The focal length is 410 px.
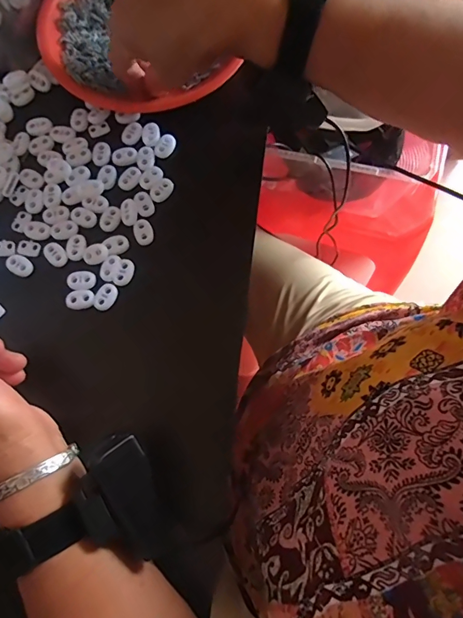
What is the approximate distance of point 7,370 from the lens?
28.5cm

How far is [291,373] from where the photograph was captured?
39.5 cm

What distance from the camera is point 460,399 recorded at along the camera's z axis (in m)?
0.19

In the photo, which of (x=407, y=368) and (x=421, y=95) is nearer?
(x=407, y=368)

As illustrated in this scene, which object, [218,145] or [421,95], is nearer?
[421,95]

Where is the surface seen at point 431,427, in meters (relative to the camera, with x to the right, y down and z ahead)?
(0.096, 0.057, 0.196)

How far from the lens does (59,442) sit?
10.25 inches

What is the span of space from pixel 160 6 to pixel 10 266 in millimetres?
222

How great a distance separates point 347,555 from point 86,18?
0.48m

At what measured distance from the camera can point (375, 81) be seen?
0.29 metres

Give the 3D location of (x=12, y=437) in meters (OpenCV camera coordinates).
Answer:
(-0.122, 0.072, 0.229)

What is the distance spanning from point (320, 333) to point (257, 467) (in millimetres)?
150

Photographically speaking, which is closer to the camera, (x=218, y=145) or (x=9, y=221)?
(x=9, y=221)

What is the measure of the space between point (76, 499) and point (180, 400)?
0.525ft

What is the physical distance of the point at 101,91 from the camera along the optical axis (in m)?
0.36

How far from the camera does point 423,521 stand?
0.590ft

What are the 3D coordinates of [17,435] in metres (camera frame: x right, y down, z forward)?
(-0.120, 0.071, 0.231)

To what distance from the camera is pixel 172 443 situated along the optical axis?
1.182ft

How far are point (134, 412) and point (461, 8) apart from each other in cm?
37.3

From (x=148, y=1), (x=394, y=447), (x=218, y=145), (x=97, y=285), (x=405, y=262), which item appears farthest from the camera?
(x=405, y=262)

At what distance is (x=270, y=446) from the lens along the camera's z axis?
34.0 cm

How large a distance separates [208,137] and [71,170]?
0.13 metres

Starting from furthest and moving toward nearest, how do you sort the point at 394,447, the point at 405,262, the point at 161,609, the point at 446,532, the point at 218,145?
the point at 405,262, the point at 218,145, the point at 161,609, the point at 394,447, the point at 446,532
